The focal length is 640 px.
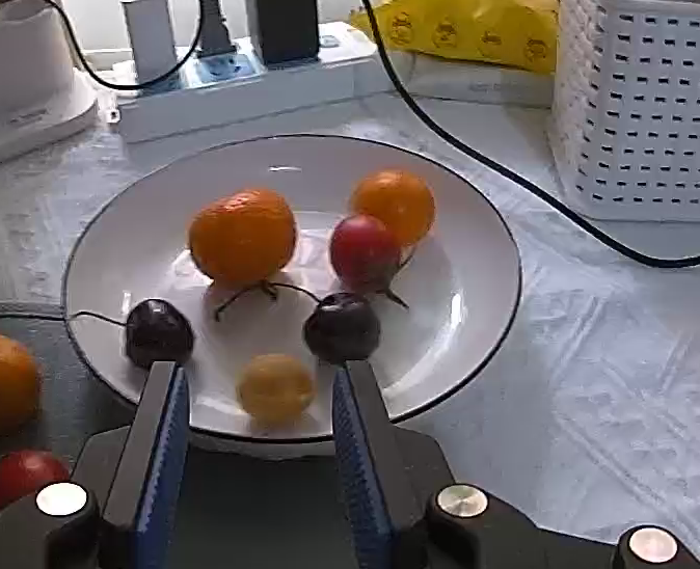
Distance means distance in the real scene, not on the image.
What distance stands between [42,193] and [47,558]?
0.996 feet

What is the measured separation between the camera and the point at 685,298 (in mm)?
259

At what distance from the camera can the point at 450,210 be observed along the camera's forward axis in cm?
27.5

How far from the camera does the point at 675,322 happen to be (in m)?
0.250

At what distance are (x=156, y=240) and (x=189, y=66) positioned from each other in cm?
15.3

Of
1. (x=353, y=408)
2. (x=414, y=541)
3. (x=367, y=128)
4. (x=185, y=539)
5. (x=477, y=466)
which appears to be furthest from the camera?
(x=367, y=128)

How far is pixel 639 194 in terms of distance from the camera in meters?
0.286

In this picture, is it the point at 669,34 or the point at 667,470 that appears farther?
the point at 669,34

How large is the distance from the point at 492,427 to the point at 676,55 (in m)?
0.170

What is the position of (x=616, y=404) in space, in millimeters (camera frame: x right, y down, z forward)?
(101, 46, 224)

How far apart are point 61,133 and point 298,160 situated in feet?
0.554

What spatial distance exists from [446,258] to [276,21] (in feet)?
0.611

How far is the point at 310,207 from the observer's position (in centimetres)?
29.9

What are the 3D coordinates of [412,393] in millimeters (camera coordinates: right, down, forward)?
(21, 36, 211)

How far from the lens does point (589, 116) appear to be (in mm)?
271

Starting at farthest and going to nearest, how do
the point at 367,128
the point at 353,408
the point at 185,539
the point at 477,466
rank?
1. the point at 367,128
2. the point at 477,466
3. the point at 185,539
4. the point at 353,408

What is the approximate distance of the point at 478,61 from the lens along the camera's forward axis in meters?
0.376

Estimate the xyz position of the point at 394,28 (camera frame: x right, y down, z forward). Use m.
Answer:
(0.030, -0.155, 0.370)

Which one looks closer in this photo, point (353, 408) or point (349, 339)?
point (353, 408)

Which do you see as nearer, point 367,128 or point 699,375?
point 699,375

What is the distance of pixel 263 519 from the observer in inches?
7.69

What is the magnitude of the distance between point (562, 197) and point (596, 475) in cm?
15.5

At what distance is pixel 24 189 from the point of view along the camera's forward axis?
1.072 feet
